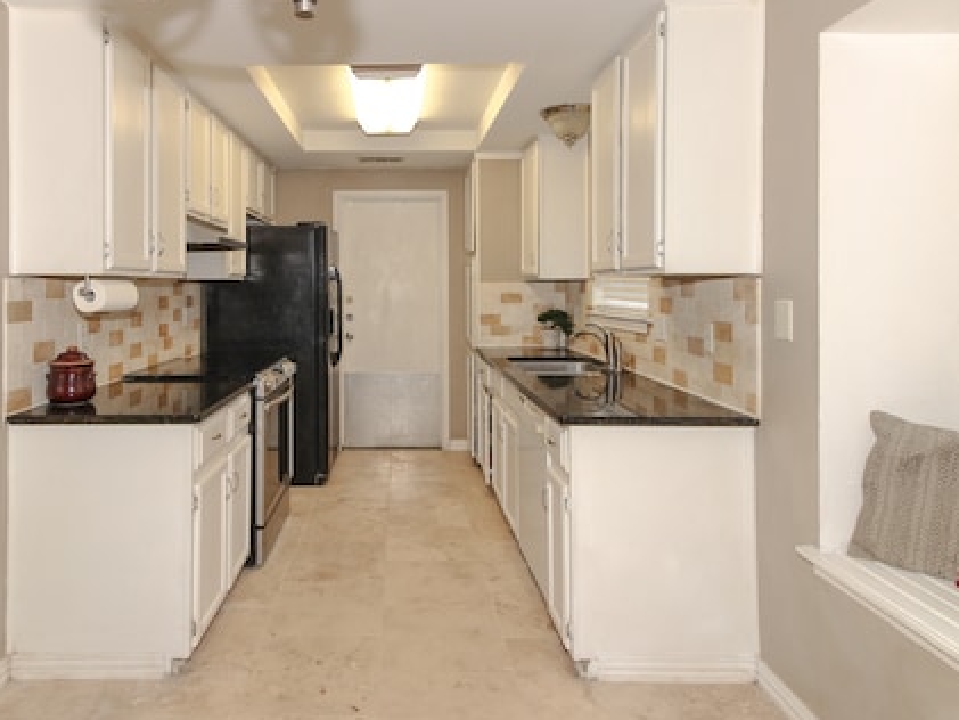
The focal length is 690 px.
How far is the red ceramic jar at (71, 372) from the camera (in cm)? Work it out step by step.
Endpoints: (71, 346), (71, 405)
Real size ~ 21.2 cm
Size in the image = 405 - 346 = 59 px
Distance = focal length * real size / size in the image = 690 * 21.2 / 59 = 247.9 cm
